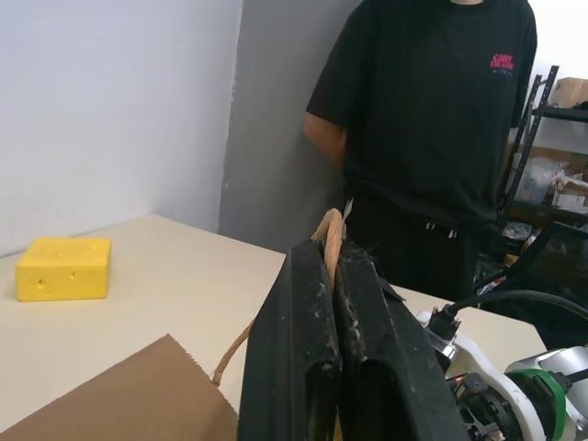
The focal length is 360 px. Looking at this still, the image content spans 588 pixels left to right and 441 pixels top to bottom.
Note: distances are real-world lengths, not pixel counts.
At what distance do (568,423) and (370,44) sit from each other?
2.585 ft

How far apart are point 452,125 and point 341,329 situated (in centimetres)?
84.9

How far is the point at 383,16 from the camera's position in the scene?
2.603 ft

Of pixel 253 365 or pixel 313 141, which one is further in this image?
pixel 313 141

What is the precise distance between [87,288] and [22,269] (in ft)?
0.250

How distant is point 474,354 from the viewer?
24.5 cm

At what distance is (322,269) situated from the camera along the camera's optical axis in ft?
0.246

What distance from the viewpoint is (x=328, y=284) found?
0.072 m

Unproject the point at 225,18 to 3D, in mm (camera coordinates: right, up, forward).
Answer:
(-174, 511, 891)

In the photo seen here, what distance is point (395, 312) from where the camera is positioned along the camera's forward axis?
2.58 inches

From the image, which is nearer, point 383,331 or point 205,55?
point 383,331

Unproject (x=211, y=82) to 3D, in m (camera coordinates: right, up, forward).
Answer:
(-0.211, 0.357, 0.908)

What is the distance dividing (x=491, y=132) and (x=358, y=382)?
900 millimetres

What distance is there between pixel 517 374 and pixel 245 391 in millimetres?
277

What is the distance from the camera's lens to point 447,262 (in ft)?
2.853

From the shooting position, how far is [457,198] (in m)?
0.828

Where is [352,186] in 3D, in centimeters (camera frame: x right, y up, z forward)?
(13.9, 8.9, 88.1)

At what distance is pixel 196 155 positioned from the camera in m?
0.931

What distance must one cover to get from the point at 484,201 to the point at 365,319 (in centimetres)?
90.5

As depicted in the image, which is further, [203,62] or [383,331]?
[203,62]

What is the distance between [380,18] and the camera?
2.612 ft
